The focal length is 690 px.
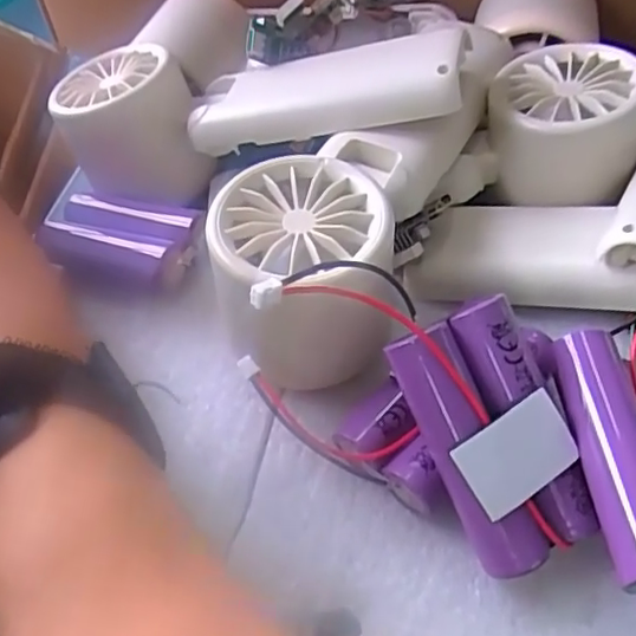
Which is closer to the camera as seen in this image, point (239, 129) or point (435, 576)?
point (435, 576)

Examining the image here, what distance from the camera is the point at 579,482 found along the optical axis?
0.18 metres

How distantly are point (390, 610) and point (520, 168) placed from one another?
160mm

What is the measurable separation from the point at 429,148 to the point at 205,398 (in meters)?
0.11

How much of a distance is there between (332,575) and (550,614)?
0.06 meters

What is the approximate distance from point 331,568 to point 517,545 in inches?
2.01

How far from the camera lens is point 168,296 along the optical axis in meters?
0.26

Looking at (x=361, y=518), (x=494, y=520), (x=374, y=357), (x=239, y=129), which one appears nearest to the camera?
(x=494, y=520)

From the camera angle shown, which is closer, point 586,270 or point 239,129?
point 586,270

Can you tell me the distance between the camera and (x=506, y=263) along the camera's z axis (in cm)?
24.2

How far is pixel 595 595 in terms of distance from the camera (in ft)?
0.61

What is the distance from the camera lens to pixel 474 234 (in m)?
0.25

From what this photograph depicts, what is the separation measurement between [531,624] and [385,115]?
15.9cm

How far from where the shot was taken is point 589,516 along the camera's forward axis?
0.596 ft

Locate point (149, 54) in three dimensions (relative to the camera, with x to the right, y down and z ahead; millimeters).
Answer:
(-69, -108, 281)

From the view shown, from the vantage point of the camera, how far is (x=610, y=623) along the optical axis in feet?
0.59

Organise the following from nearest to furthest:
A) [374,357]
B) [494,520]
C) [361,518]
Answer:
[494,520] < [361,518] < [374,357]

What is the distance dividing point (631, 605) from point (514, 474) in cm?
4.7

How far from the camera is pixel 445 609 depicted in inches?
7.29

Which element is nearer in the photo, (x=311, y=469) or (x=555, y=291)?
(x=311, y=469)

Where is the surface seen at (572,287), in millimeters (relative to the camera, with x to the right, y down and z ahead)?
(84, -10, 235)

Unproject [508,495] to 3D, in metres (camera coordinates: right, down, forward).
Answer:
(0.047, 0.044, 0.175)

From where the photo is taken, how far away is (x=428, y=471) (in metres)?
0.19
